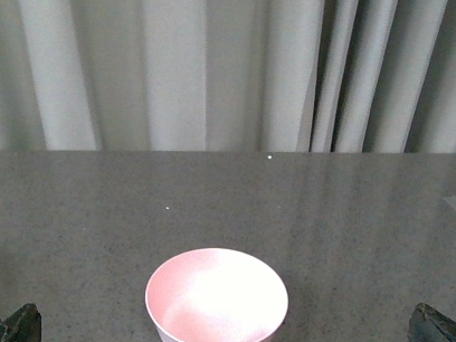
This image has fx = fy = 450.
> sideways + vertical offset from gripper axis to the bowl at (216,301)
1.8 centimetres to the right, 21.7 centimetres down
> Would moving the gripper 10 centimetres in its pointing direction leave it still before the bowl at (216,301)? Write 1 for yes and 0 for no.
1
